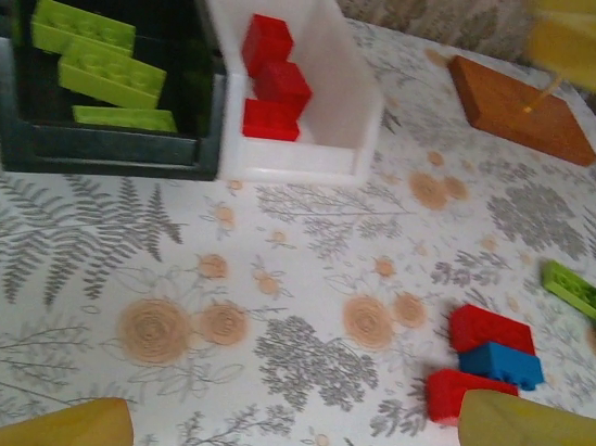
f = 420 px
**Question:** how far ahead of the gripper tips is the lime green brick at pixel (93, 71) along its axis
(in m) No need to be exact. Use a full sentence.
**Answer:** Along the gripper's pointing direction, the lime green brick at pixel (93, 71) lies ahead of the fingertips by 0.24 m.

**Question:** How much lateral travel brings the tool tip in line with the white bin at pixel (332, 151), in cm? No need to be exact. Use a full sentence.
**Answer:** Lining my fingers up with the white bin at pixel (332, 151) takes a sideways move of 3 cm to the right.

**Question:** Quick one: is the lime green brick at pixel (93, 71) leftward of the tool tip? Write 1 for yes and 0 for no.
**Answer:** 1

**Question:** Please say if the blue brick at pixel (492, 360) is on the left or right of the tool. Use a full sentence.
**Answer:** With the gripper as reference, the blue brick at pixel (492, 360) sits to the right.

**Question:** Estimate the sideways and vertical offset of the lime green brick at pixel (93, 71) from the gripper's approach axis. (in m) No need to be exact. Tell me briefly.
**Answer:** It's 0.13 m to the left and 0.06 m up.

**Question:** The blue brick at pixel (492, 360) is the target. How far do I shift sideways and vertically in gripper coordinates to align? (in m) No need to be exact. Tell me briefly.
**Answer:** Shift 0.14 m to the right and 0.12 m down.

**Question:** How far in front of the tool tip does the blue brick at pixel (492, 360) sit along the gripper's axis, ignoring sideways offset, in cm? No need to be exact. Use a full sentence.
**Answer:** The fingertips would come level with the blue brick at pixel (492, 360) after a forward move of 16 cm.

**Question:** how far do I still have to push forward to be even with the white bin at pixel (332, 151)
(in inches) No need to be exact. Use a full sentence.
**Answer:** Moving straight along its axis, the tool tip reaches the level of the white bin at pixel (332, 151) after 10 in.

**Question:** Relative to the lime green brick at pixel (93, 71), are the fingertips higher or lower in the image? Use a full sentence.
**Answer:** In the image, the fingertips appear lower than the lime green brick at pixel (93, 71).

